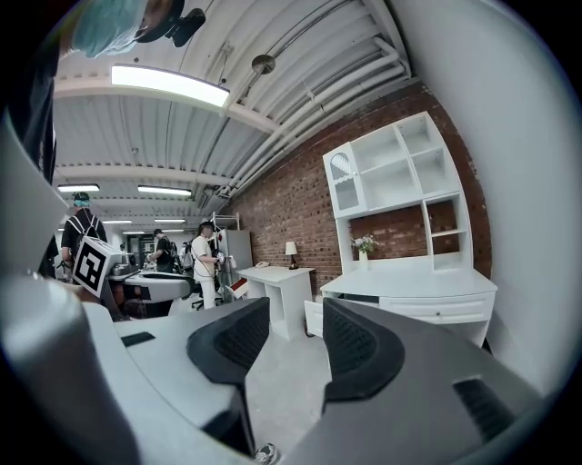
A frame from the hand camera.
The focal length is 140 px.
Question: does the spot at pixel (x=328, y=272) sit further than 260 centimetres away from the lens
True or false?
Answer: false

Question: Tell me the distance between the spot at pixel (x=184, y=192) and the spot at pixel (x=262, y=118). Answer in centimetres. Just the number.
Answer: 239.2

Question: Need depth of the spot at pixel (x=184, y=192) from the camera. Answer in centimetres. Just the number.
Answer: 260.0

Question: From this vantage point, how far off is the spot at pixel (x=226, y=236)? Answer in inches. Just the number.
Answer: 99.9

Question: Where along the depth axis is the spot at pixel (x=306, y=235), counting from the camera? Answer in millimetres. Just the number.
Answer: 1879

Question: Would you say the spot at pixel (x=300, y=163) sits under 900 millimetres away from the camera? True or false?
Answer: false

